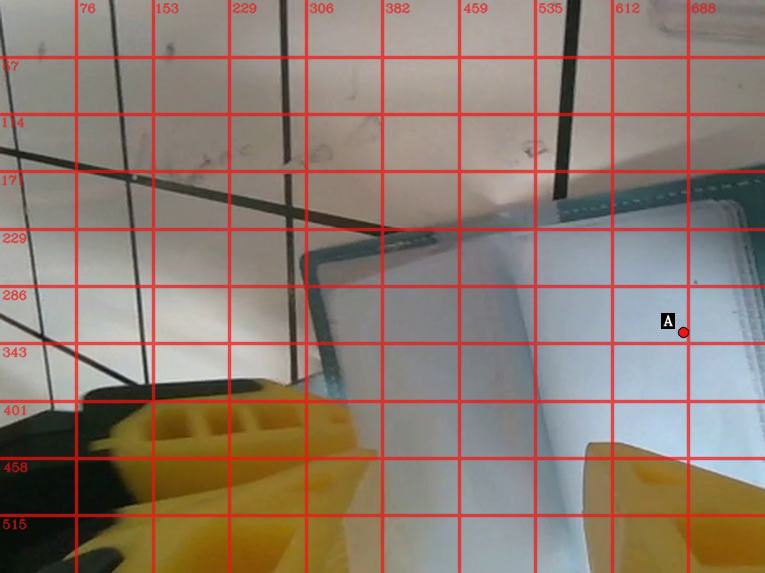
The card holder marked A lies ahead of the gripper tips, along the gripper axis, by 0.046 meters.
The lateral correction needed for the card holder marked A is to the right.
